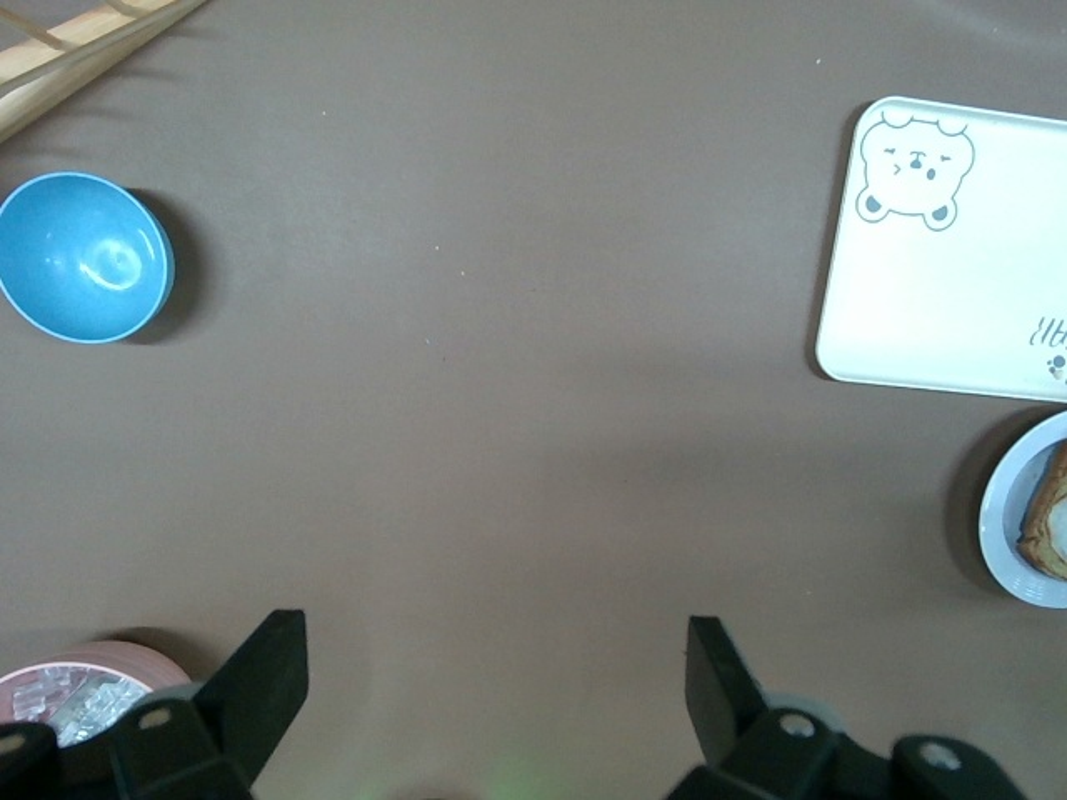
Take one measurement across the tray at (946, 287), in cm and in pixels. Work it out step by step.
Actual size ≈ 26.8 cm
Opposite edges: (939, 388), (966, 109)
Size in the image = √((966 - 939)² + (388 - 109)²) = 280 px
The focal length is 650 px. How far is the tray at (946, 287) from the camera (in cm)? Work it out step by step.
Depth = focal length · actual size / size in the image = 650 · 26.8 / 280 = 62.2 cm
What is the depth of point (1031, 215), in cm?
63.2
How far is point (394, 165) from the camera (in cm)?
57.4
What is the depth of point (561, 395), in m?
0.626
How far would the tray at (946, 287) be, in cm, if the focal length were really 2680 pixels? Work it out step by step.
Depth = focal length · actual size / size in the image = 2680 · 26.8 / 280 = 256.5 cm
